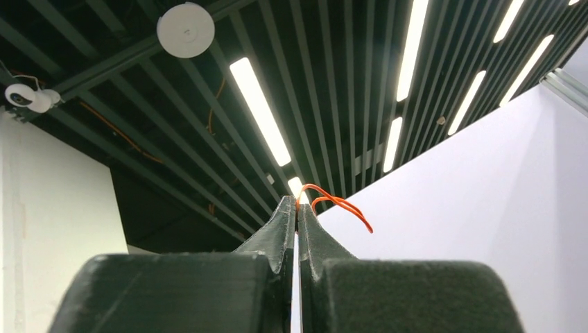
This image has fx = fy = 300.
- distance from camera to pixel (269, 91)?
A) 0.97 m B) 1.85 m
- B)
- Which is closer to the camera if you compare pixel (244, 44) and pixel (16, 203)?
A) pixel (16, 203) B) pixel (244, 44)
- A)
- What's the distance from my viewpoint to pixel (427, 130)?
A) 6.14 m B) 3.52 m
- B)
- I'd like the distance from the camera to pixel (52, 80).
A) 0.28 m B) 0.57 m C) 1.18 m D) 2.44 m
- C)
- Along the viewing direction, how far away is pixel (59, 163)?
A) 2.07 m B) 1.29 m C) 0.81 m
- B)
